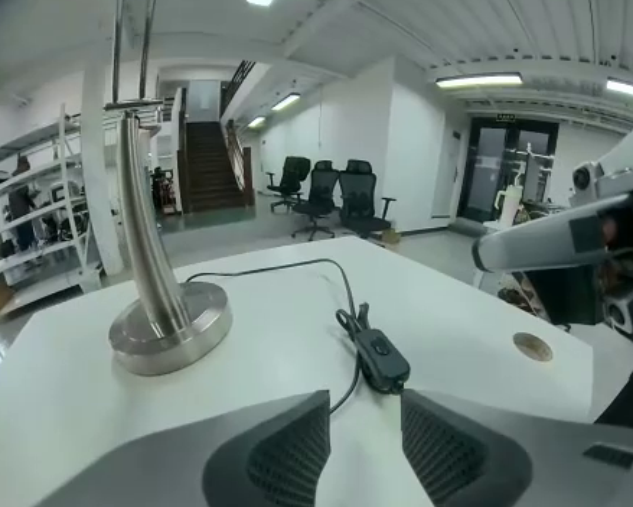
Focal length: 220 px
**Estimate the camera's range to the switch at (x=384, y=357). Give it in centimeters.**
14.8 cm

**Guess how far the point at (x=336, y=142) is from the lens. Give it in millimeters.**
3800 mm

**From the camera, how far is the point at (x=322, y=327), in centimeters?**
25.1 cm

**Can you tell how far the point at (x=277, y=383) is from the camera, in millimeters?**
177 mm

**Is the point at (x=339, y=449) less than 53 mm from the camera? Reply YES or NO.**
NO

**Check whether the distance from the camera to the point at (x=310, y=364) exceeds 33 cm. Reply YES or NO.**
NO

